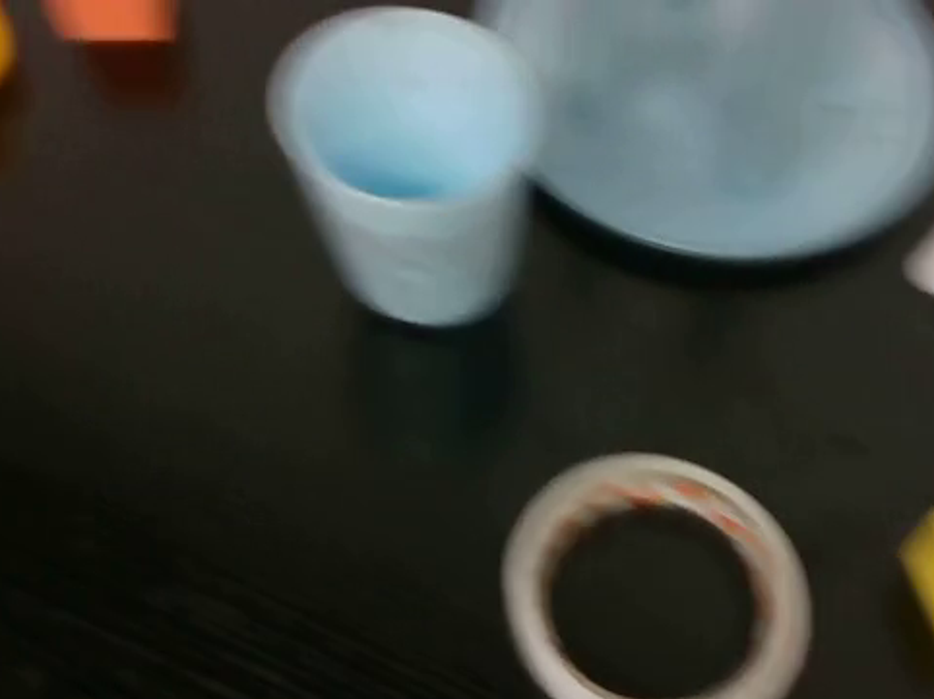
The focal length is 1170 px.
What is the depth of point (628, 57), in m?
0.537
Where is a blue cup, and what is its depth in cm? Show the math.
Location: (402, 111)
Edge pixels: (312, 210), (541, 104)
Apparent span = √((541 - 312)² + (210 - 104)²) = 252 px
True span ≈ 8.7 cm
Distance = focal length × true span / apparent span = 1170 × 8.7 / 252 = 40.4 cm
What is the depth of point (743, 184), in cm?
51.0
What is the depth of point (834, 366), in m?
0.475
